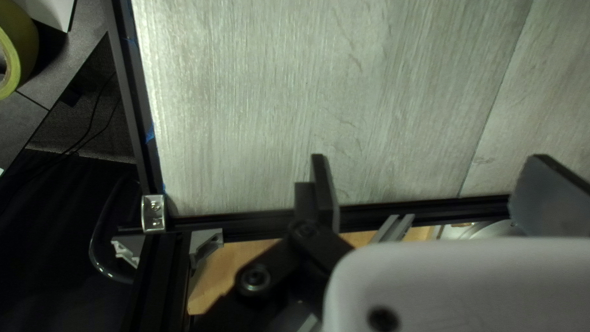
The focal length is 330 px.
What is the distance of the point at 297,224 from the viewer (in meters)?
0.11

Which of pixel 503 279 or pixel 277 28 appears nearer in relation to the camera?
pixel 503 279

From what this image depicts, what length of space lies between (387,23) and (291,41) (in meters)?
0.08

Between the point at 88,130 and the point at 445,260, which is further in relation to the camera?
the point at 88,130

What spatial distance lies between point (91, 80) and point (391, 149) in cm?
109.8

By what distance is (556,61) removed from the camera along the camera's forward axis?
299 millimetres

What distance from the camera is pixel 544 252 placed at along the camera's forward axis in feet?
0.26

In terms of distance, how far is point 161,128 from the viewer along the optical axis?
0.27m

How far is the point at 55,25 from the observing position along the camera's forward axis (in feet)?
1.11

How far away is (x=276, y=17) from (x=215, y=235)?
194 millimetres

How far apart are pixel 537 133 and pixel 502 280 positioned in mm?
341

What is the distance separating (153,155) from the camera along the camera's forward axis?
283mm

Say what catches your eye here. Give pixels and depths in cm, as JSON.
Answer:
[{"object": "rail", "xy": [130, 92], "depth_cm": 25.4}, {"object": "yellow tape roll", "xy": [18, 49], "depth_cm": 30.7}]

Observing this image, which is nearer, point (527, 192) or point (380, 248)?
point (380, 248)

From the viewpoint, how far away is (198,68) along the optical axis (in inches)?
9.87

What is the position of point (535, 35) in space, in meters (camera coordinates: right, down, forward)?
(0.208, -0.109, 0.283)

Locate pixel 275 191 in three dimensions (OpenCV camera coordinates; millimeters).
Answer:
(-15, 27, 322)

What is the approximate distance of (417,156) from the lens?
0.33 metres
